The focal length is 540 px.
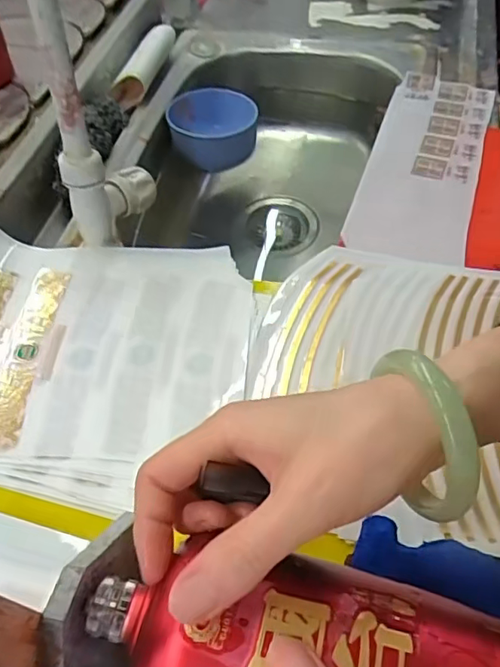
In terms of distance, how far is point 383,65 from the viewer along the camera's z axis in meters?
0.738

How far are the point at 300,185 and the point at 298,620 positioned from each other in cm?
60.5

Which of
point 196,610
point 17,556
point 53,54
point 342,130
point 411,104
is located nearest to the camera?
point 196,610

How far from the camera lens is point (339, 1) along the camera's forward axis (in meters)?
0.847

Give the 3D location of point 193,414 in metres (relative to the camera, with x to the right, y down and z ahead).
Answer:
(-0.042, 0.060, 0.399)

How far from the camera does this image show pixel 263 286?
18.48 inches

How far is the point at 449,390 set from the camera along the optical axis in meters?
0.206

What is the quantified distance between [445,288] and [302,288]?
4.85 inches

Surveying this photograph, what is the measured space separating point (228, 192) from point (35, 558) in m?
0.538

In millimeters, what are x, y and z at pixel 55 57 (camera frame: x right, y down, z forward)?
(-138, -195, 415)

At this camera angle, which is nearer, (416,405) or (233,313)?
(416,405)

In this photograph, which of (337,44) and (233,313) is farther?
(337,44)

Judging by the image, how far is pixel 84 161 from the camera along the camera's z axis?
462 millimetres

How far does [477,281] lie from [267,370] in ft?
0.665

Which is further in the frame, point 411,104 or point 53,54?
point 411,104

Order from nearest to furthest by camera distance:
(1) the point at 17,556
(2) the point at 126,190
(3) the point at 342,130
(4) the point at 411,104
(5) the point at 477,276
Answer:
1. (1) the point at 17,556
2. (5) the point at 477,276
3. (2) the point at 126,190
4. (4) the point at 411,104
5. (3) the point at 342,130

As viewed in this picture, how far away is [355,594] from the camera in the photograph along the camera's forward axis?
210 mm

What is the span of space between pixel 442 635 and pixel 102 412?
28.6 centimetres

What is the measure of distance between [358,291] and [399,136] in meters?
0.237

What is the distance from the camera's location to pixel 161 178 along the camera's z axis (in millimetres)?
739

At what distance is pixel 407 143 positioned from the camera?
594mm

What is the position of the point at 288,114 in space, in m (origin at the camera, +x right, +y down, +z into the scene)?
(0.059, -0.319, 0.828)

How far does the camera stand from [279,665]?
18.0 cm
